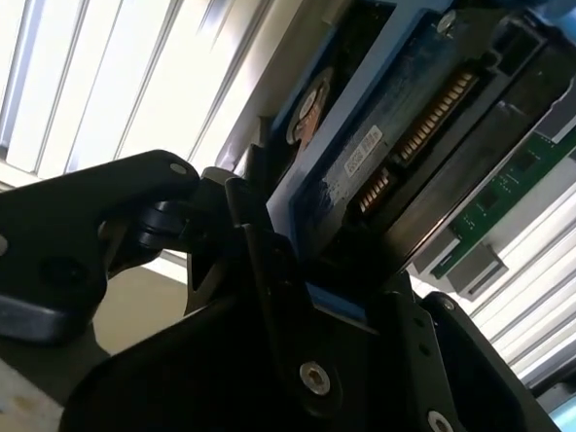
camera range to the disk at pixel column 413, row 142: 9 cm
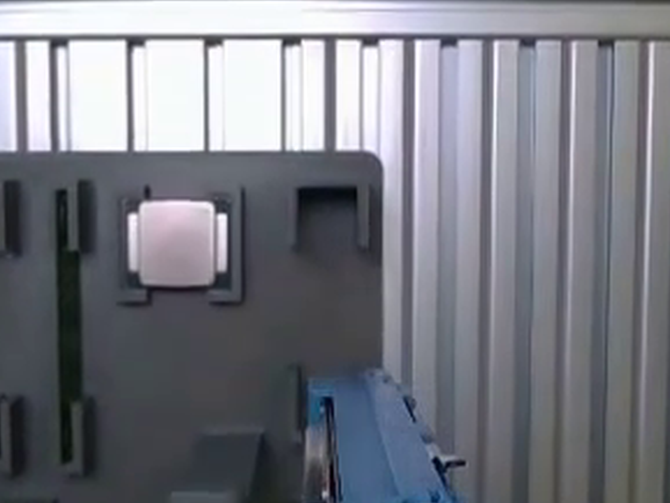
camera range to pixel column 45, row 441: 46 cm
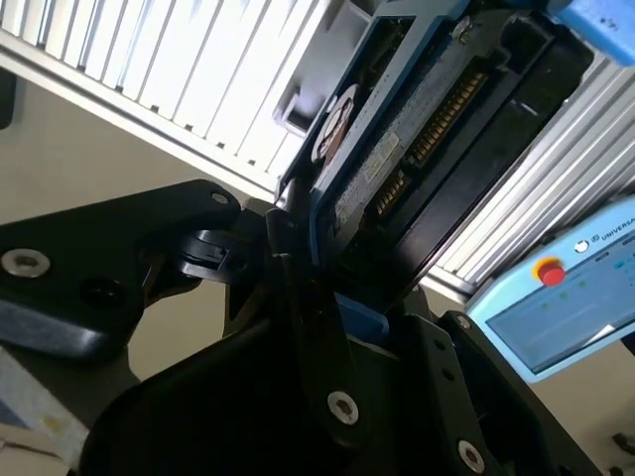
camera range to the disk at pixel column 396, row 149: 11 cm
